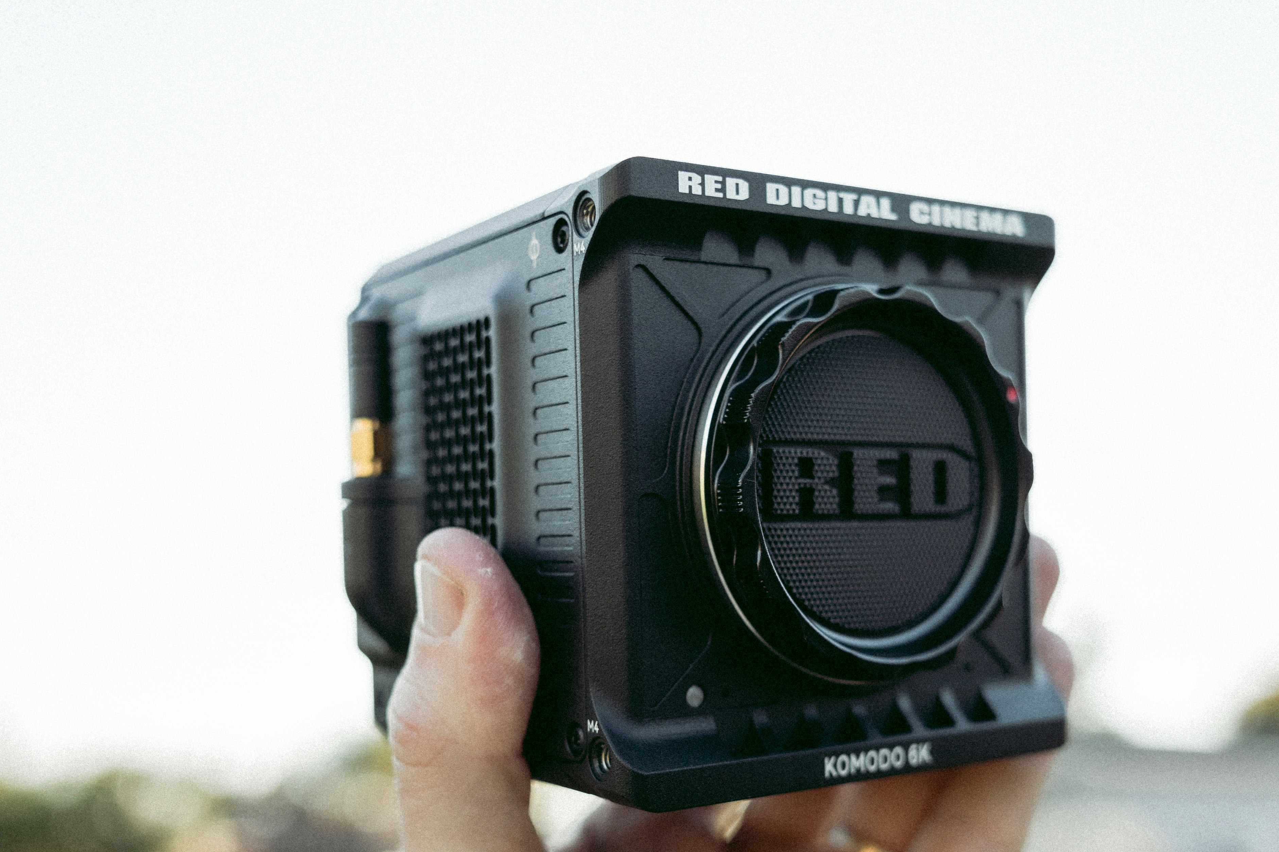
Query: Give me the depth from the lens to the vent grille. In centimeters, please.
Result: 37.8 centimeters
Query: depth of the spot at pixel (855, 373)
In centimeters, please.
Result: 36.4 centimeters
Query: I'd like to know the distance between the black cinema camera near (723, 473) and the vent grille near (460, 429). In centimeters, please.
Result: 6.3 centimeters
